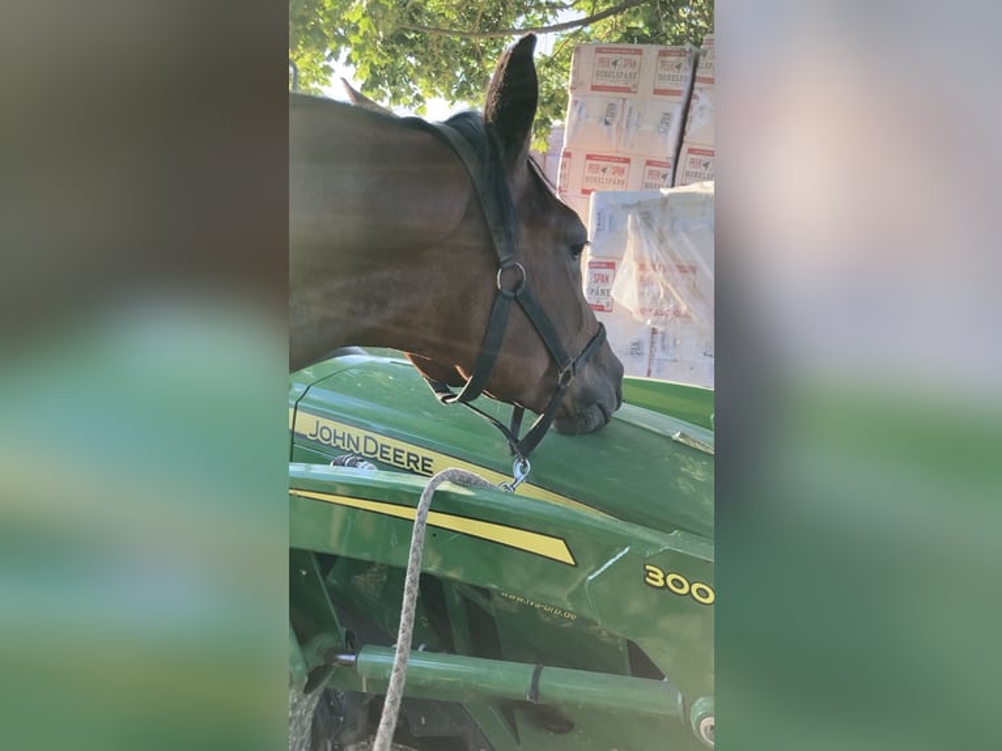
### Please tell me the depth of the bay horse as seen from the camera. (Unit: m)
2.15m

### How far away does the green metal bar located at (521, 683) sit from the point where this was shot? (Unit: m)
2.14m

### how wide the green metal bar located at (521, 683) is? (Unit: m)
0.08m

### the depth at the tractor hood? (Unit: m)
2.21m

